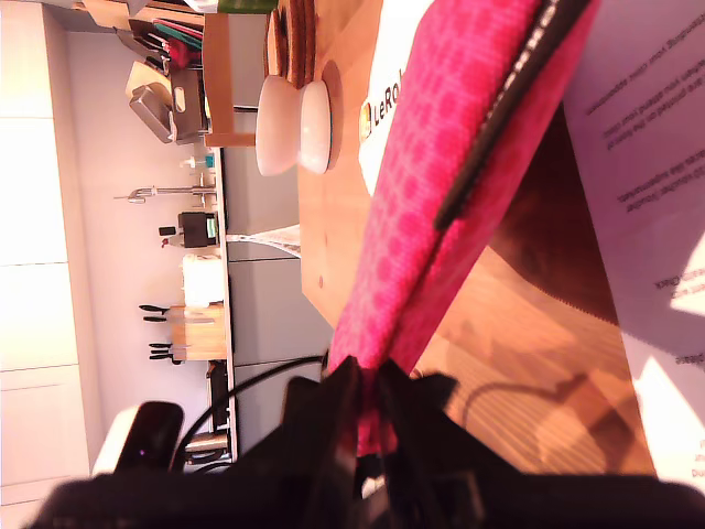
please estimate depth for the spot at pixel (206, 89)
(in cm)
about 118.1 cm
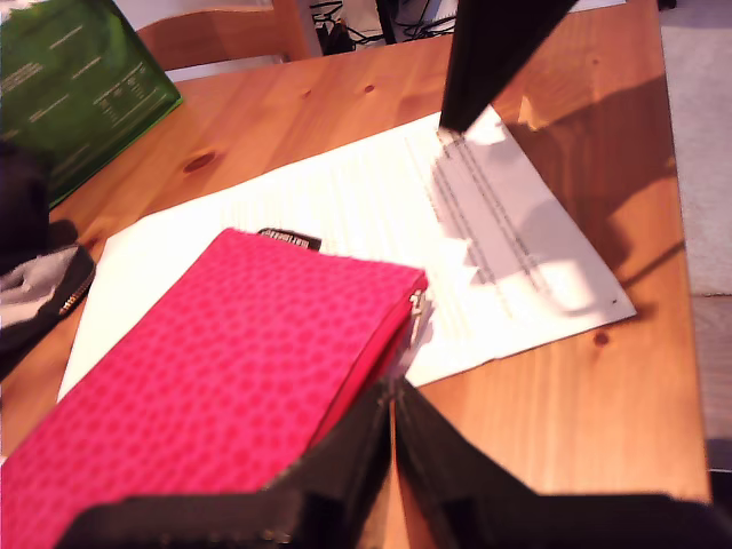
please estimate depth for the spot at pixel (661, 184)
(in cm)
about 26.6 cm
